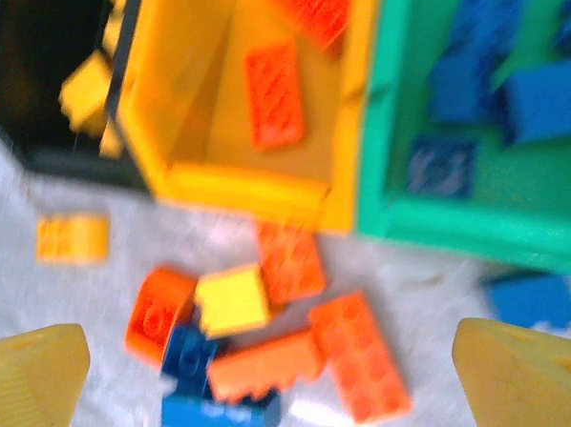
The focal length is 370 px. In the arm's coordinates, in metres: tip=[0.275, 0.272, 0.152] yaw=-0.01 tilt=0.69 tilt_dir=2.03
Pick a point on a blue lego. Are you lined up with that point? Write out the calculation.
Blue lego: pixel (183, 410)
Where the gripper would land, going straight down: (345, 295)
Gap right in the image ≈ -0.093 m
Gap up in the image ≈ -0.065 m
Image right, in the arm's axes = (cos(yaw), sin(yaw)) = (cos(-0.01), sin(-0.01)) = (1.000, -0.010)
Image up, in the arm's axes = (-sin(yaw), cos(yaw)) = (0.010, 1.000)
Move = gap right × image right + gap up × image up = -0.093 × (1.000, -0.010) + (-0.065) × (0.010, 1.000) = (-0.094, -0.064) m
Target = tip + move = (0.275, 0.272) + (-0.094, -0.064) = (0.181, 0.208) m
Length of the move = √((-0.094)² + (-0.064)²) = 0.114 m
Lined up (within 0.02 m)? 0.114 ≥ 0.02, so no
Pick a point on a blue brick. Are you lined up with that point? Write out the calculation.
Blue brick: pixel (442, 162)
Where the gripper would land, going straight down: (345, 295)
Gap right in the image ≈ 0.053 m
Gap up in the image ≈ 0.067 m
Image right, in the arm's axes = (cos(yaw), sin(yaw)) = (cos(-0.01), sin(-0.01)) = (1.000, -0.010)
Image up, in the arm's axes = (-sin(yaw), cos(yaw)) = (0.010, 1.000)
Move = gap right × image right + gap up × image up = 0.053 × (1.000, -0.010) + 0.067 × (0.010, 1.000) = (0.054, 0.066) m
Target = tip + move = (0.275, 0.272) + (0.054, 0.066) = (0.329, 0.338) m
Length of the move = √(0.054² + 0.066²) = 0.085 m
Lined up (within 0.02 m)? 0.085 ≥ 0.02, so no
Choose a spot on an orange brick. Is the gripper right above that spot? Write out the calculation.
Orange brick: pixel (348, 338)
Where the gripper would land, going straight down: (345, 295)
Gap right in the image ≈ 0.000 m
Gap up in the image ≈ -0.023 m
Image right, in the arm's axes = (cos(yaw), sin(yaw)) = (cos(-0.01), sin(-0.01)) = (1.000, -0.010)
Image up, in the arm's axes = (-sin(yaw), cos(yaw)) = (0.010, 1.000)
Move = gap right × image right + gap up × image up = 0.000 × (1.000, -0.010) + (-0.023) × (0.010, 1.000) = (0.000, -0.023) m
Target = tip + move = (0.275, 0.272) + (0.000, -0.023) = (0.275, 0.249) m
Length of the move = √(0.000² + (-0.023)²) = 0.023 m
Lined up (within 0.02 m)? 0.023 ≥ 0.02, so no
